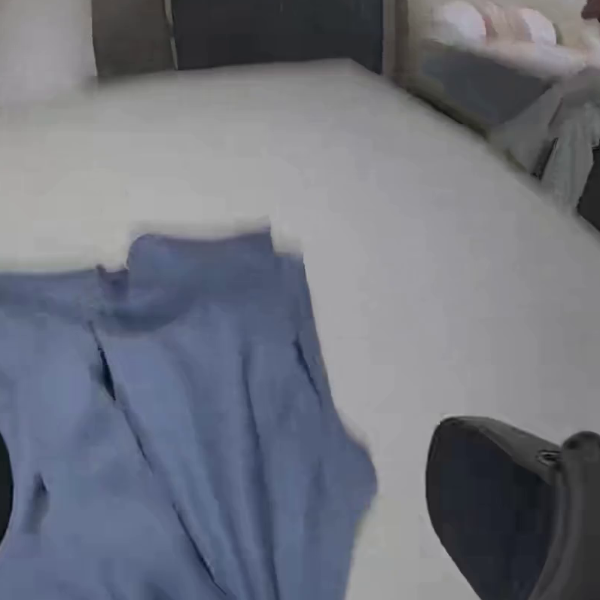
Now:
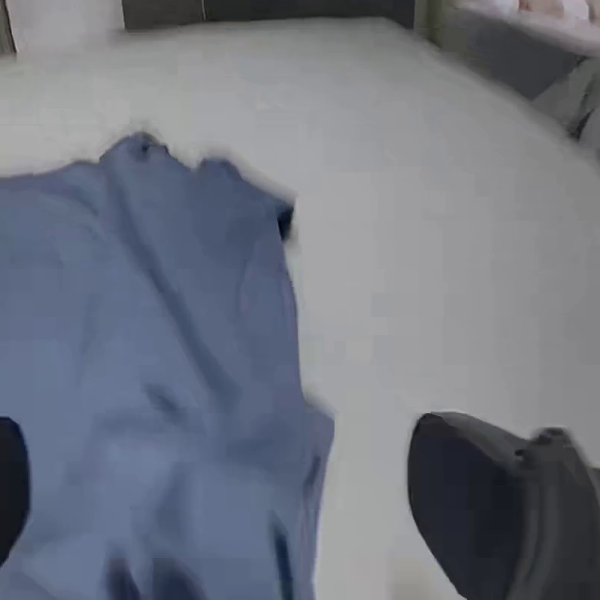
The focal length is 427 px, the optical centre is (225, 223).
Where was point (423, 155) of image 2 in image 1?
[377, 208]
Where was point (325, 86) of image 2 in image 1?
[286, 138]
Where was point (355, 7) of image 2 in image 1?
[325, 43]
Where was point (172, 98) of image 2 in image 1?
[137, 156]
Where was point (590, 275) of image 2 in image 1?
[540, 321]
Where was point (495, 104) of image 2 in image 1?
[454, 145]
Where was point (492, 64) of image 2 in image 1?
[461, 93]
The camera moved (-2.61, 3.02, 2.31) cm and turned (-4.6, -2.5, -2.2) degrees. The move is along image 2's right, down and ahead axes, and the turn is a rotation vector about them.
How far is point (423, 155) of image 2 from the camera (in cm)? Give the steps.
In image 1: (377, 208)
Lens distortion: too large to triangulate
Estimated depth: about 48.0 cm
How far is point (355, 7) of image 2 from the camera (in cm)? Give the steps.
In image 1: (325, 43)
Lens distortion: too large to triangulate
Estimated depth: about 260.9 cm
